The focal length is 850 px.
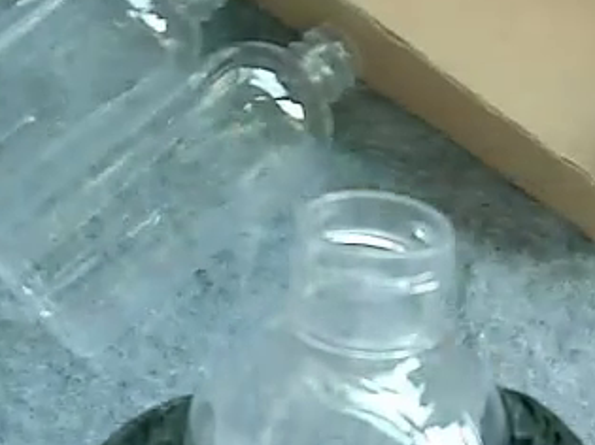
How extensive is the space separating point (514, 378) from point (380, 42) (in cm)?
10.3

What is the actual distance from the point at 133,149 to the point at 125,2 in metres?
0.04

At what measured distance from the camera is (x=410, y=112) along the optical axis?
0.26 metres

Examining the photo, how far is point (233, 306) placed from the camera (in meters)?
0.24

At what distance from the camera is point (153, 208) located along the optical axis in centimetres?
24.6

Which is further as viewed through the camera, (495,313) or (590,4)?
(590,4)

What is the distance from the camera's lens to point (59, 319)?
0.24 meters

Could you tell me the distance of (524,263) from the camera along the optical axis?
251 mm

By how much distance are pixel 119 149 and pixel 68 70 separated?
0.090ft

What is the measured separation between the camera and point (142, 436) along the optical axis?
0.369ft

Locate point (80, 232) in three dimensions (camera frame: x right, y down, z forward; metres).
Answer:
(-0.060, 0.003, 0.243)

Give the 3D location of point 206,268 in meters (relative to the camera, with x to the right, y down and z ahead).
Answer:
(-0.026, 0.013, 0.244)

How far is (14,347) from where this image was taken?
0.770 feet

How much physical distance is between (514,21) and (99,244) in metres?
0.14

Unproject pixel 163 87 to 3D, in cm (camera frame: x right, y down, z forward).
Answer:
(-3.9, -3.9, 25.5)

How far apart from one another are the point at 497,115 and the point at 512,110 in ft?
0.14

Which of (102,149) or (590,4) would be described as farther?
(590,4)

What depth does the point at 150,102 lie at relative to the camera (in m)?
0.25

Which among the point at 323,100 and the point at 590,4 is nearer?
the point at 323,100

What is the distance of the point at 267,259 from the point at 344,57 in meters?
0.06

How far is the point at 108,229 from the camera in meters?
0.24
